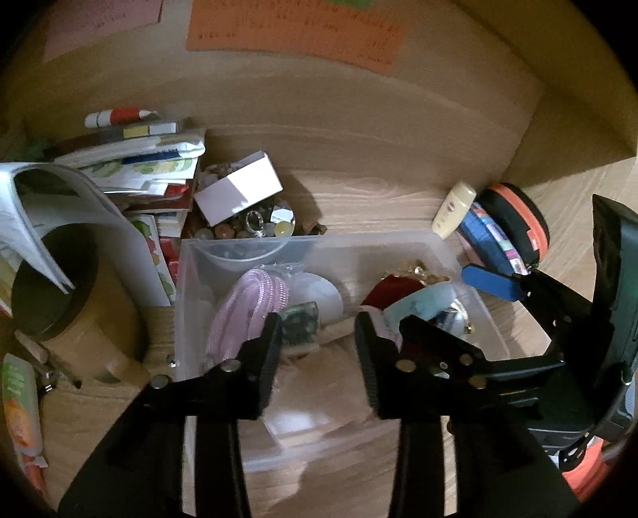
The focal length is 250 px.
Find the real distance, not the image one, between the surface at (x=258, y=230) and the surface at (x=266, y=274).
(a) 0.049 m
(b) 0.101 m
Answer: (a) 0.049 m
Find the real distance, not the image one, between the surface at (x=520, y=260) and the surface at (x=504, y=288).
(a) 0.229 m
(b) 1.111 m
(c) 0.388 m
(d) 0.656 m
Answer: (a) 0.229 m
Find the real distance, not the image one, between the surface at (x=472, y=85) and the surface at (x=319, y=150).
(a) 0.236 m
(b) 0.147 m
Answer: (a) 0.236 m
i need the depth for the surface at (x=472, y=85)
(a) 0.216 m
(b) 0.113 m
Answer: (a) 0.216 m
At what distance from the camera does the surface at (x=258, y=230) appear?
(a) 0.312 m
(b) 0.215 m
Answer: (b) 0.215 m
What's the z-distance of the surface at (x=504, y=288) from the camera?
(a) 0.262 m
(b) 0.149 m
(c) 0.462 m
Answer: (b) 0.149 m
